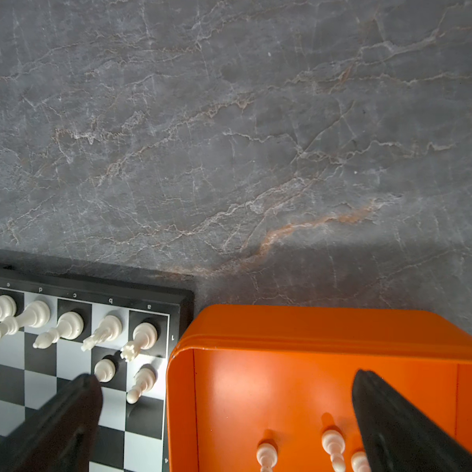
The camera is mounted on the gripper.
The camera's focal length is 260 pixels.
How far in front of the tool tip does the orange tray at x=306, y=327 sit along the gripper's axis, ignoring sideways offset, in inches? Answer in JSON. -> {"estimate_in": 2.3}
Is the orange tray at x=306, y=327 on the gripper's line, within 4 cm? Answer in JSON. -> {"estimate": false}
